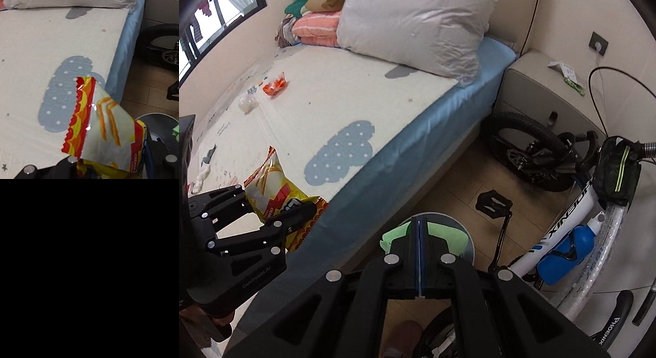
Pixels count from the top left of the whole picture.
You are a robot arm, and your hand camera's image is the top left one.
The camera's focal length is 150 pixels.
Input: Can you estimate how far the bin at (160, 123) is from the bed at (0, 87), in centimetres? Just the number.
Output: 50.2
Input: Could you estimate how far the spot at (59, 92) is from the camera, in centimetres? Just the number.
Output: 26.5
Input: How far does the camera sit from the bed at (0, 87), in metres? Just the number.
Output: 0.296
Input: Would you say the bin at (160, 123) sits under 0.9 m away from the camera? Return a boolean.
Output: True
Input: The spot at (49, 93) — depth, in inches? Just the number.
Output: 10.5
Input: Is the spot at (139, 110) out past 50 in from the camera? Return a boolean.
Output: False
